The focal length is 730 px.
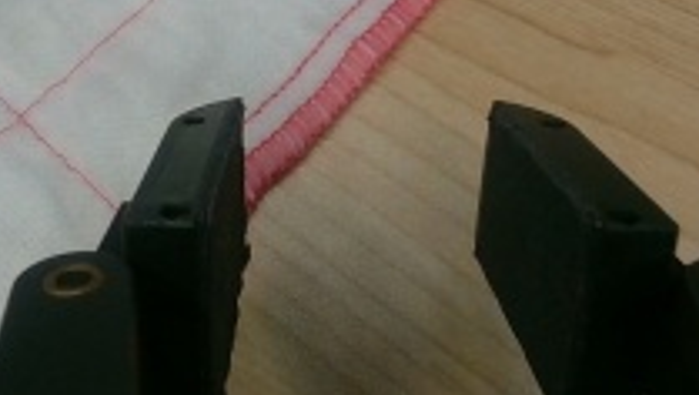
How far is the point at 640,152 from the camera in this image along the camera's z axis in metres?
0.136

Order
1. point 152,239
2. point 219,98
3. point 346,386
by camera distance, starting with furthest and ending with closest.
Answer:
point 219,98, point 346,386, point 152,239

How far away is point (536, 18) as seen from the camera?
0.150 m

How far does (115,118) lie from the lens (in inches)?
5.27

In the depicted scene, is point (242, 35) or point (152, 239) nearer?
point (152, 239)

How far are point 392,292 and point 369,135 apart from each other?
3.0 cm

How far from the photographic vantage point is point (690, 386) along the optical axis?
6.9 cm

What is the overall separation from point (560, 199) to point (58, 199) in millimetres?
87

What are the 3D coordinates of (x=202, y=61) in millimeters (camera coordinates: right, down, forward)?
(-29, -27, 141)

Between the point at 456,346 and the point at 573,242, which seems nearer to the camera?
the point at 573,242

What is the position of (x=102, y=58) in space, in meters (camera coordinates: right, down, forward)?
(-0.049, -0.028, 0.140)

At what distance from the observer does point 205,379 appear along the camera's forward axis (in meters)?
0.076

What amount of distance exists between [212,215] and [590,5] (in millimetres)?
108

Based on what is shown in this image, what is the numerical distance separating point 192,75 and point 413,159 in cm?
4.6

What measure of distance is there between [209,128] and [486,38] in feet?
0.248

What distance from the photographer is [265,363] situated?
11.5 centimetres

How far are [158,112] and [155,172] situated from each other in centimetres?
5.7

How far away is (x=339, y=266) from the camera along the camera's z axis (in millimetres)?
123

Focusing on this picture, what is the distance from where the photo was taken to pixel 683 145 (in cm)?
13.7

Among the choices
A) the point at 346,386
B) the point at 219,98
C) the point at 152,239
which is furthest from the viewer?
the point at 219,98

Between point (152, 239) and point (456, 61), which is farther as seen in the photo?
point (456, 61)

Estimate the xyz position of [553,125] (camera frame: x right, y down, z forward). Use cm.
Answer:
(2.6, -0.9, 9.4)

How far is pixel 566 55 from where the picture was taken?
0.146 metres
